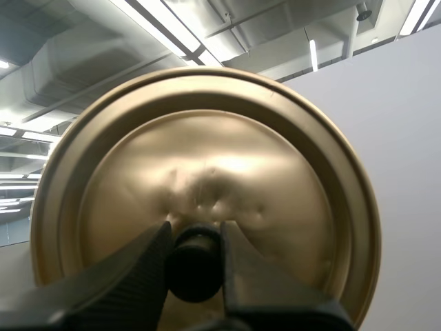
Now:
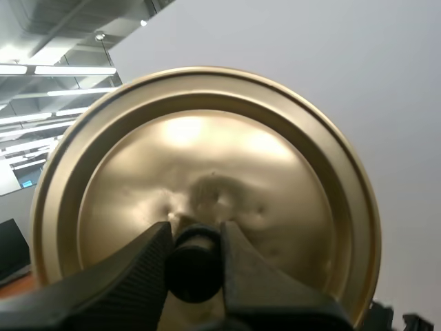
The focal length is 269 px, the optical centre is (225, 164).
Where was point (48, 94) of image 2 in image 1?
[27, 156]
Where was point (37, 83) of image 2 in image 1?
[18, 145]
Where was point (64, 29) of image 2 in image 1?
[65, 105]
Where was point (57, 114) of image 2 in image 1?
[29, 176]
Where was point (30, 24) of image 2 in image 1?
[35, 96]
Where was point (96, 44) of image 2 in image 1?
hidden
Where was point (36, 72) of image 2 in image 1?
[24, 136]
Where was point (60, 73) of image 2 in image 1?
[47, 140]
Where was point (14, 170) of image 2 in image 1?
out of view
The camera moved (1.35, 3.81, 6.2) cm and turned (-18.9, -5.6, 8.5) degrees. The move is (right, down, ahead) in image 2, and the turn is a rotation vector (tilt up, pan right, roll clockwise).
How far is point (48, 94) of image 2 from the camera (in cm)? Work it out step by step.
Same point in image 1: (27, 156)
Lens distortion: small
With the camera's turn undone = (27, 156) rotated by (18.9, 5.6, -8.5) degrees = (51, 95)
Shift in x = 51 - 48 = 3 px, too small to triangulate
Estimated depth ≈ 480.4 cm
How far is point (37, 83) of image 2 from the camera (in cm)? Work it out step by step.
Same point in image 1: (18, 145)
Lens distortion: small
With the camera's turn undone = (18, 145) rotated by (18.9, 5.6, -8.5) degrees = (39, 85)
Shift in x = 39 - 37 = 2 px, too small to triangulate
Estimated depth ≈ 458.6 cm
